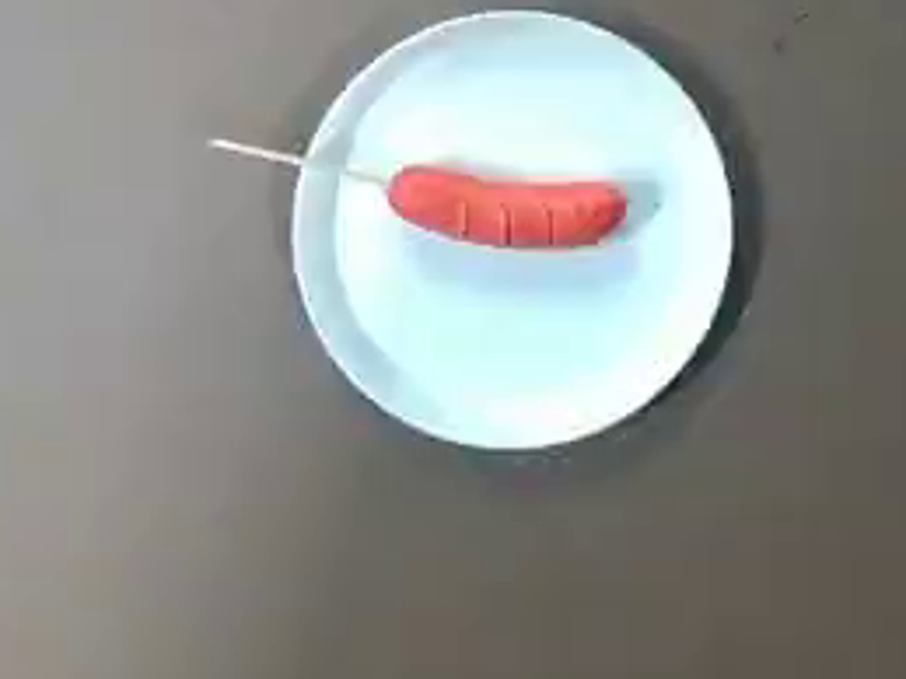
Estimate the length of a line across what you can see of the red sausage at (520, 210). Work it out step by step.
True size ≈ 10.0 cm
Edges: (385, 198), (625, 220)
Size in pixels = √((625 - 385)² + (220 - 198)²) = 241 px
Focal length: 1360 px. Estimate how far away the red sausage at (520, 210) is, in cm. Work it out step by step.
Depth = focal length · true size / size in pixels = 1360 · 10.0 / 241 = 56.4 cm
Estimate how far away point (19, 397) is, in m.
0.609
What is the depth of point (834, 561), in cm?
60.4
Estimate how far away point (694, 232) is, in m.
0.573
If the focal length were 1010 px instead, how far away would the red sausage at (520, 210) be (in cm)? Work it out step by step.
Depth = focal length · true size / size in pixels = 1010 · 10.0 / 241 = 41.9 cm
